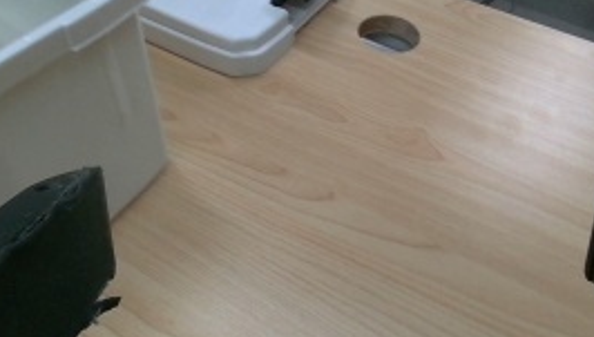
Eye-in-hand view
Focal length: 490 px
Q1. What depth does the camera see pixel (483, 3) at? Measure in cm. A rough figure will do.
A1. around 145 cm

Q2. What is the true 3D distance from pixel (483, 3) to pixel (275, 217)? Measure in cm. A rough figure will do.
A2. around 142 cm

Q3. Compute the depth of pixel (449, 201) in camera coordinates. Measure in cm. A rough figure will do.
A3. around 28 cm

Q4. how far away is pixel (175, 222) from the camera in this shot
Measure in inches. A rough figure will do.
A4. around 11 in

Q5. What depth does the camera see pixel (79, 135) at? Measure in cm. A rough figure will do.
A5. around 21 cm

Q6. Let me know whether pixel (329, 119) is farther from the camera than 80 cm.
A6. no

